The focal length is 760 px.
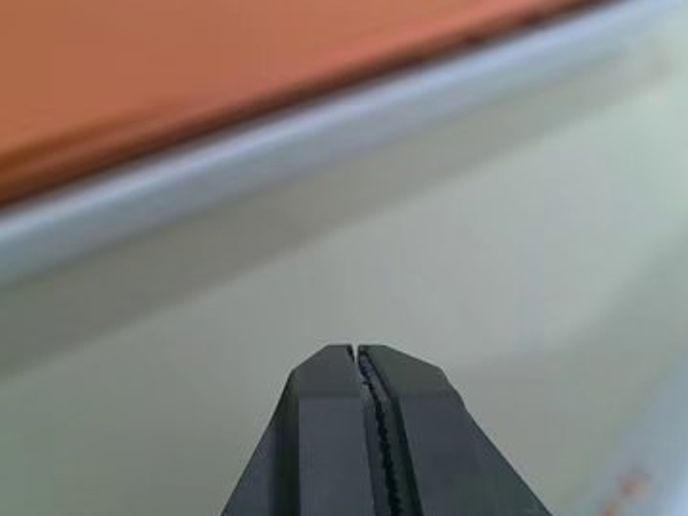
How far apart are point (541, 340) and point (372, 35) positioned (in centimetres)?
6.2

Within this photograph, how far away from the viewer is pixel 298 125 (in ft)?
0.400

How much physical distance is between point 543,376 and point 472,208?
3.4cm

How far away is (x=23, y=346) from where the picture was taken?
0.101 meters

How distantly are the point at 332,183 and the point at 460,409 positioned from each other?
6.4cm

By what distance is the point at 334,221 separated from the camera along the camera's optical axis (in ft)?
0.428

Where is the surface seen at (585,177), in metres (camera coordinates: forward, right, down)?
(0.163, 0.050, -0.016)

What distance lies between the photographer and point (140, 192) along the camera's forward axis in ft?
0.345

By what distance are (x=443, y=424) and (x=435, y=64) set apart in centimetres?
8.6

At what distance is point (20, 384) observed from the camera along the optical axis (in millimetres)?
99

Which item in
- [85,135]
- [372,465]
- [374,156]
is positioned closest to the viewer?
[372,465]

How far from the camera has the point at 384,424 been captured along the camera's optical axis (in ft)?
0.247

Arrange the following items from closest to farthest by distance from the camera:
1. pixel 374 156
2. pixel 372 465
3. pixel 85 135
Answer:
pixel 372 465 < pixel 85 135 < pixel 374 156

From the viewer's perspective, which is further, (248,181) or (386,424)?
(248,181)

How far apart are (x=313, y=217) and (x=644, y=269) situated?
0.074 meters

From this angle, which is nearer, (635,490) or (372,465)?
(372,465)

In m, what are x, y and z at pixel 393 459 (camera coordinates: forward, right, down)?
(0.070, 0.005, 0.019)

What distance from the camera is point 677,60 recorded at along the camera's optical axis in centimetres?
19.2

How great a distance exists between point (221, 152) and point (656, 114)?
4.50 inches

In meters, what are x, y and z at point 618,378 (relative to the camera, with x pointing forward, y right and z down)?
(0.144, 0.051, 0.023)

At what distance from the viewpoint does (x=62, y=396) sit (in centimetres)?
10.0

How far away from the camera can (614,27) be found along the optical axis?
6.75 inches

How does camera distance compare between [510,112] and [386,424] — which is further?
[510,112]
